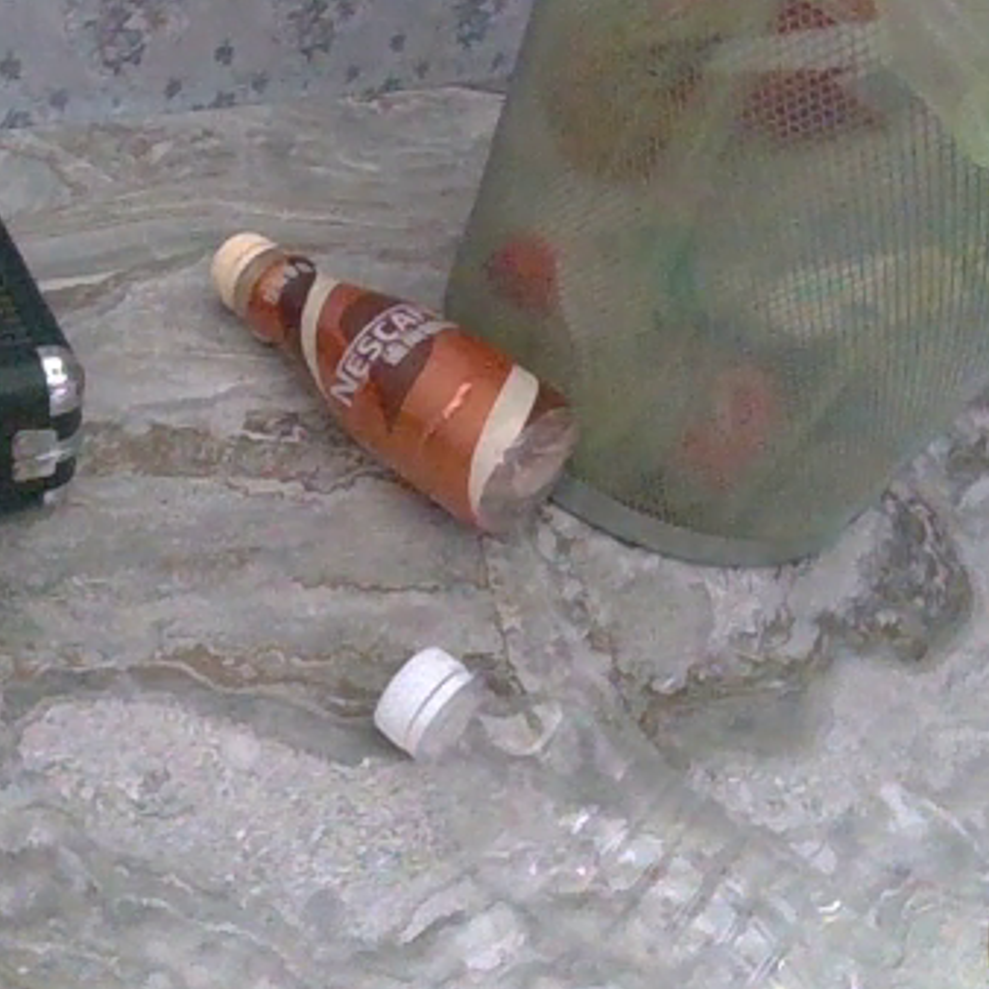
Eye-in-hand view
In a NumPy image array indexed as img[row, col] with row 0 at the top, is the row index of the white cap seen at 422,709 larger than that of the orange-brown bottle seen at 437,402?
yes
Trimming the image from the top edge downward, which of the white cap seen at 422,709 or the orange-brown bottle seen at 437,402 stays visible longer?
the white cap
